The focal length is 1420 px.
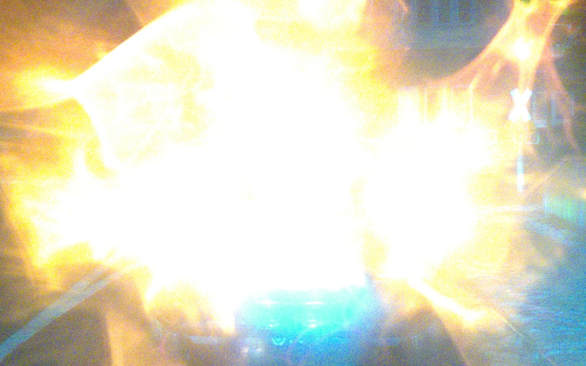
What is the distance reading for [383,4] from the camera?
53.2m

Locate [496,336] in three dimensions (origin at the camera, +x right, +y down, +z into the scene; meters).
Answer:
(1.48, 1.11, 10.38)

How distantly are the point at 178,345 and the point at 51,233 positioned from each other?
47532 millimetres

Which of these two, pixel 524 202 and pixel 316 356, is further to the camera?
pixel 524 202

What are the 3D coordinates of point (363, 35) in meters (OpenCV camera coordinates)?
(2.64, -5.56, 53.60)

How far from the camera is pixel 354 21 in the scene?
5360 cm

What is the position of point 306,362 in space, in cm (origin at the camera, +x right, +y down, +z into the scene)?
(8, 99, 792)

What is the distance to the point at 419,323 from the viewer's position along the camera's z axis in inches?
317

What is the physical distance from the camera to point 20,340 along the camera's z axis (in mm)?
10085

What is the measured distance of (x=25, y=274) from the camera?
14.7 metres

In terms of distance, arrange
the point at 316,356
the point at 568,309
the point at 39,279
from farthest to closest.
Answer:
the point at 39,279 > the point at 568,309 > the point at 316,356

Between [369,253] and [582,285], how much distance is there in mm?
5092

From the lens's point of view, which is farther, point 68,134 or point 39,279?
point 68,134

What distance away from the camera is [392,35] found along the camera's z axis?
5326cm

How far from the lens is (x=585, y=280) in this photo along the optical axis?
42.6ft

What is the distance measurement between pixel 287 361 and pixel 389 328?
1.98 feet

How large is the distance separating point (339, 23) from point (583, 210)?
36.0 meters

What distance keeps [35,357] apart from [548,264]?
668cm

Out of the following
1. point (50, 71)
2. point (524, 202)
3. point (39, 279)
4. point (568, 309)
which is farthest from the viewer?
point (50, 71)

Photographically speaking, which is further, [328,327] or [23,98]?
[23,98]

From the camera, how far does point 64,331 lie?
34.4 feet

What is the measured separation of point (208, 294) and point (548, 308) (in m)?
4.01

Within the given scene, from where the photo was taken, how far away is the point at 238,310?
26.2 ft
